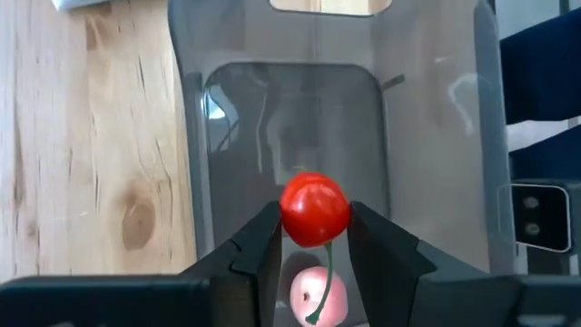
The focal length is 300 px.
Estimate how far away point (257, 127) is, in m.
0.188
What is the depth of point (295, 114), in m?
0.195
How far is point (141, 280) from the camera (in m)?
0.035
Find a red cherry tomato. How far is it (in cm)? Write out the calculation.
Pixel: (315, 208)
Endpoints: (293, 178), (331, 239)
Span in pixels = sqrt((331 - 293)**2 + (239 - 178)**2) = 72 px
Actual span ~ 2.4 cm
Depth = focal length * actual span / span in pixels = 300 * 2.4 / 72 = 10.0 cm
